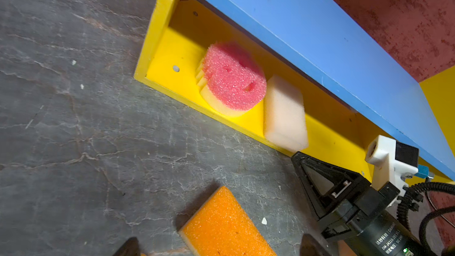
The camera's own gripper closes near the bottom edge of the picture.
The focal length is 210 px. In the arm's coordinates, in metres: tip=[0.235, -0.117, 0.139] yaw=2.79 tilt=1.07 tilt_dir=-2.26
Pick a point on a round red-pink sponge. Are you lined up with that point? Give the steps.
Round red-pink sponge: at (237, 84)
Where the gripper would land if it went straight down: (144, 251)
Offset right in the image ≈ 0.080 m
Offset up in the image ≈ 0.183 m
Image right, in the arm's axes = (cos(yaw), sin(yaw)) = (cos(2.79), sin(2.79)) = (-0.939, 0.344)
Image up, in the arm's axes = (-sin(yaw), cos(yaw)) = (-0.344, -0.939)
Move = offset right · image right + offset up · image up = 0.080 · (-0.939, 0.344) + 0.183 · (-0.344, -0.939) = (-0.138, -0.144) m
Target = tip + move = (0.235, -0.117) + (-0.138, -0.144) = (0.097, -0.261) m
Distance to move = √((-0.138)² + (-0.144)²) = 0.199 m
Lined up (within 0.02 m)? 0.199 ≥ 0.02, so no
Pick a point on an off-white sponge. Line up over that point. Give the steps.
Off-white sponge: at (284, 129)
Where the gripper would land if it went straight down: (144, 251)
Offset right in the image ≈ 0.172 m
Offset up in the image ≈ 0.149 m
Image right, in the arm's axes = (cos(yaw), sin(yaw)) = (cos(2.79), sin(2.79)) = (-0.939, 0.344)
Image up, in the arm's axes = (-sin(yaw), cos(yaw)) = (-0.344, -0.939)
Move = offset right · image right + offset up · image up = 0.172 · (-0.939, 0.344) + 0.149 · (-0.344, -0.939) = (-0.213, -0.081) m
Target = tip + move = (0.235, -0.117) + (-0.213, -0.081) = (0.022, -0.198) m
Distance to move = √((-0.213)² + (-0.081)²) = 0.228 m
Lined up already (within 0.02 m)? 0.228 ≥ 0.02, so no
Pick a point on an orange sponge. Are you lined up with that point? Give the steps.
Orange sponge: at (235, 255)
Where the gripper would land if it went straight down: (144, 251)
Offset right in the image ≈ 0.089 m
Offset up in the image ≈ -0.005 m
Image right, in the arm's axes = (cos(yaw), sin(yaw)) = (cos(2.79), sin(2.79)) = (-0.939, 0.344)
Image up, in the arm's axes = (-sin(yaw), cos(yaw)) = (-0.344, -0.939)
Move = offset right · image right + offset up · image up = 0.089 · (-0.939, 0.344) + (-0.005) · (-0.344, -0.939) = (-0.082, 0.035) m
Target = tip + move = (0.235, -0.117) + (-0.082, 0.035) = (0.153, -0.082) m
Distance to move = √((-0.082)² + 0.035²) = 0.089 m
Lined up (within 0.02 m)? 0.089 ≥ 0.02, so no
